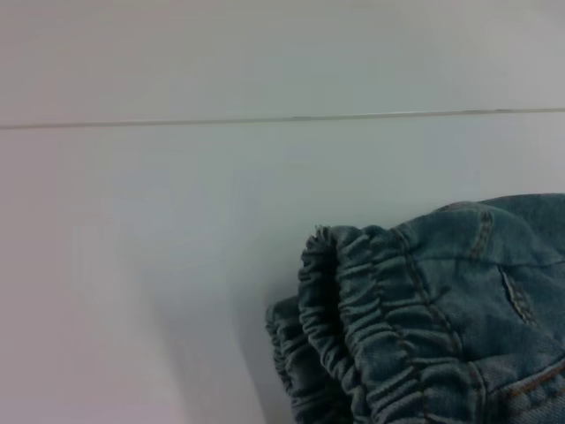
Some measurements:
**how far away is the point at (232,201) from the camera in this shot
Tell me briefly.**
Maybe 314 mm.

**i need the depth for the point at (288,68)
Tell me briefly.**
400 mm or so.

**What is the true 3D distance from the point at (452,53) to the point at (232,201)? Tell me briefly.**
Somewhere around 275 mm.

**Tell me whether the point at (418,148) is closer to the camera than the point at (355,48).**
Yes

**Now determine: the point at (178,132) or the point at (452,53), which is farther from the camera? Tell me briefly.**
The point at (452,53).

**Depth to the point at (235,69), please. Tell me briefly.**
385 mm, roughly.

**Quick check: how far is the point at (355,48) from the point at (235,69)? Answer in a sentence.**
I'd say 116 mm.

